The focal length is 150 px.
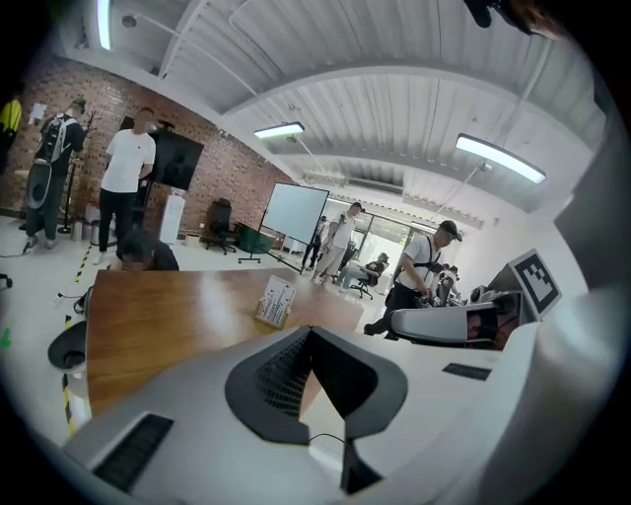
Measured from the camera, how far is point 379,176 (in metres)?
3.464

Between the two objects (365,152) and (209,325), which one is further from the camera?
(365,152)

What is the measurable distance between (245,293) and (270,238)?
11.905ft

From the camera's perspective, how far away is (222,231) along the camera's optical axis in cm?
286.4

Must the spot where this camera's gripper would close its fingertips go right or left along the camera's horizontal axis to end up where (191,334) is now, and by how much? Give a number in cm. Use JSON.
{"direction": "left", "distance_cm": 28.5}

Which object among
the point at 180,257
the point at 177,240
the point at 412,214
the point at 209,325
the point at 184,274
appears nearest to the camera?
the point at 209,325

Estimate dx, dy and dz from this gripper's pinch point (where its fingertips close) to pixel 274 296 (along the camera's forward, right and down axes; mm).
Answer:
(336, -129, 93)

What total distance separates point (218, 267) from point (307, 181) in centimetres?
412.8

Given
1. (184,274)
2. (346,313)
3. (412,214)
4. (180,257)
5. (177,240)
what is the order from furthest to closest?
(412,214), (177,240), (180,257), (346,313), (184,274)

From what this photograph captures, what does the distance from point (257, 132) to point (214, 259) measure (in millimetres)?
2571

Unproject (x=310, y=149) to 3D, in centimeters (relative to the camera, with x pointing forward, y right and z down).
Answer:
(320.1, -7.5, -241.1)

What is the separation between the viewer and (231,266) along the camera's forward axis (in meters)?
2.451

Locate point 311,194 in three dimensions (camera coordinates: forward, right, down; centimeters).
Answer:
(237.6, -3.6, -90.3)

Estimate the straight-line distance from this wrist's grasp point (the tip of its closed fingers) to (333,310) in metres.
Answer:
0.624

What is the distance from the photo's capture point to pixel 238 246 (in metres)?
3.658

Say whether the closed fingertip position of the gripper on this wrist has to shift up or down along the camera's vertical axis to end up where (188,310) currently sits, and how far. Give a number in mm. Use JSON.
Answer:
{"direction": "down", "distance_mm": 112}

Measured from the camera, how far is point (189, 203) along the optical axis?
2449 mm

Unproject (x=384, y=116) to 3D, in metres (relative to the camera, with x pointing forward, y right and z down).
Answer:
(1.616, 1.026, -1.925)

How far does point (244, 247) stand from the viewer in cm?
350.5

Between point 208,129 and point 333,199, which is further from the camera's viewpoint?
point 333,199

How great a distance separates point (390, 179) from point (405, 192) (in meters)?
0.742

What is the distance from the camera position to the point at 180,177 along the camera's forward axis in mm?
1562

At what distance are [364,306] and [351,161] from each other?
3.393 meters

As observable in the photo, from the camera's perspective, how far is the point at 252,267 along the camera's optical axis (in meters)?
2.785

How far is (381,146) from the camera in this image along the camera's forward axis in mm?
2318

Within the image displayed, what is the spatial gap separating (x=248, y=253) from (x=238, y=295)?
326.5 centimetres

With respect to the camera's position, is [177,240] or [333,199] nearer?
[177,240]
